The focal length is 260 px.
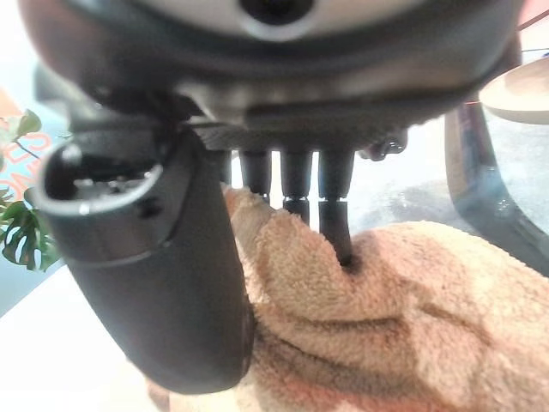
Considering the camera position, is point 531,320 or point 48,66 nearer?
point 48,66

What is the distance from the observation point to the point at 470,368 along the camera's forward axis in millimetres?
69

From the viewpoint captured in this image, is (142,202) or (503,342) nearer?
(142,202)

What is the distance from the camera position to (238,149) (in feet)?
0.307

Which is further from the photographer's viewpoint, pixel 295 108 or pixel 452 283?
pixel 452 283

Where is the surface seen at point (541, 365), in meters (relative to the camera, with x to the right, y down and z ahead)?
(0.067, 0.038, 0.064)

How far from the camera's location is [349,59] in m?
0.046

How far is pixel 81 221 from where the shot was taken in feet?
0.138

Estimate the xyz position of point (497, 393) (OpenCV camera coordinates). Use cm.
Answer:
(5.7, 4.6, 6.6)

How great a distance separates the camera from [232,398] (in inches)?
2.87

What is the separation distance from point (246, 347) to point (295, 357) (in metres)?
0.014

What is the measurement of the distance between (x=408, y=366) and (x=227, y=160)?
9.3cm

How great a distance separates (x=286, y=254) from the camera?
7.1 cm

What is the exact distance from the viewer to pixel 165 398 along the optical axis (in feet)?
0.401

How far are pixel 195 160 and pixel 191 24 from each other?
0.073 feet

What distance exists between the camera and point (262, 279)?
7.3 centimetres

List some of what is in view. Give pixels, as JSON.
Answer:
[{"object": "cloth", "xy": [395, 318]}]

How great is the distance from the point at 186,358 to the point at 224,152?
0.072 m
